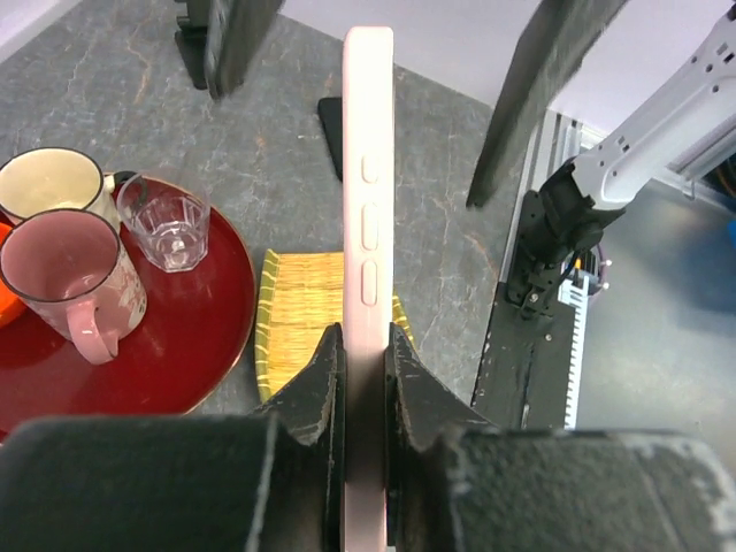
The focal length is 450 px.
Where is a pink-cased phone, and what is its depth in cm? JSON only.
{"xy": [369, 45], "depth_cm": 10.4}
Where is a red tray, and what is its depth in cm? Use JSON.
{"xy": [190, 338], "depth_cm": 46.8}
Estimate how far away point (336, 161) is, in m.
0.62
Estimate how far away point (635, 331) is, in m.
0.61
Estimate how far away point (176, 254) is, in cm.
48.4
